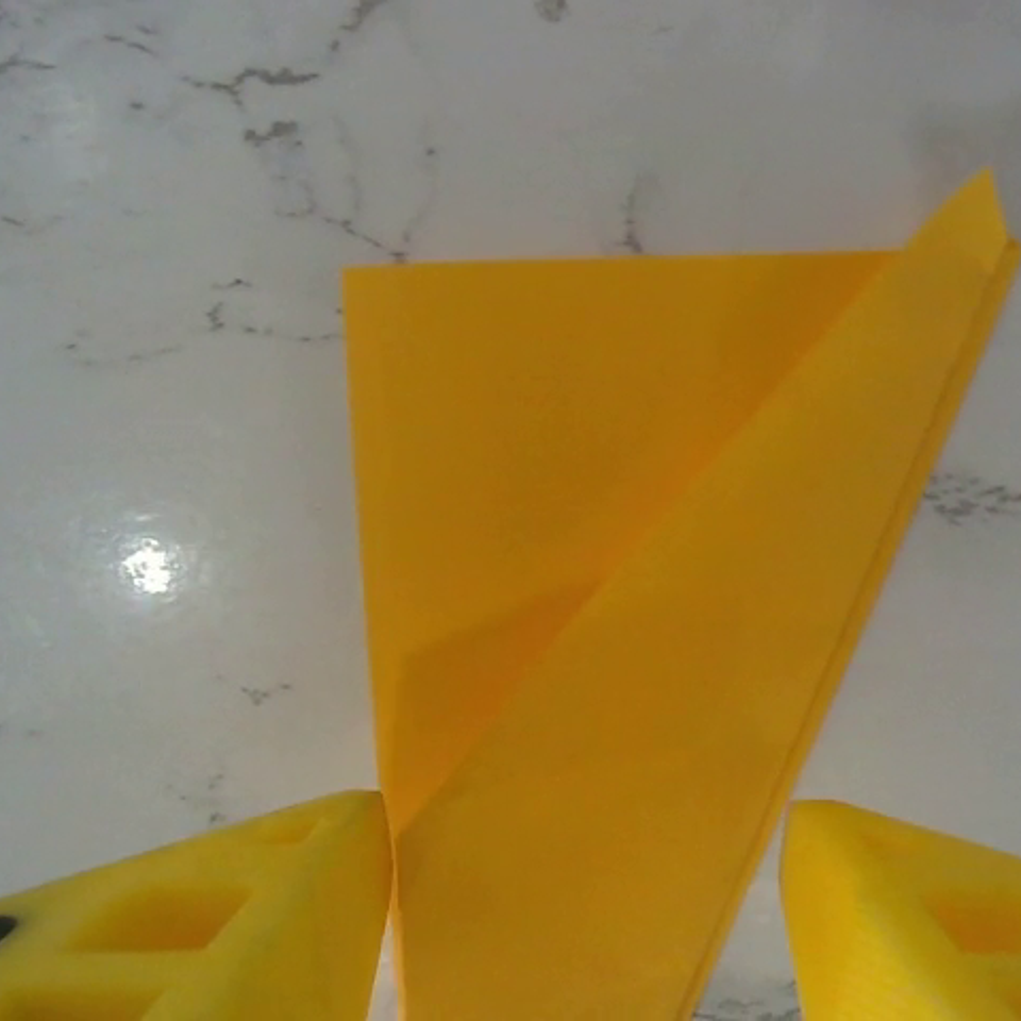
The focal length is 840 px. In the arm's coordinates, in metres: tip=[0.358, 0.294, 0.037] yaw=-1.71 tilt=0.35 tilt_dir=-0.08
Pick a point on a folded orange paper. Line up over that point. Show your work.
Folded orange paper: pixel (628, 554)
Where the gripper would land: (593, 775)
Offset right in the picture ≈ 0.005 m
Offset up in the picture ≈ 0.029 m
Picture right, in the arm's axes = (cos(yaw), sin(yaw)) = (cos(-1.71), sin(-1.71)) = (-0.139, -0.990)
Picture up, in the arm's axes = (-sin(yaw), cos(yaw)) = (0.990, -0.139)
Move = offset right × picture right + offset up × picture up = 0.005 × (-0.139, -0.990) + 0.029 × (0.990, -0.139) = (0.028, -0.009) m
New position = tip + move = (0.358, 0.294) + (0.028, -0.009) = (0.386, 0.285) m
Distance to move = √(0.028² + (-0.009)²) = 0.029 m
Lined up already (within 0.02 m)? 0.029 ≥ 0.02, so no
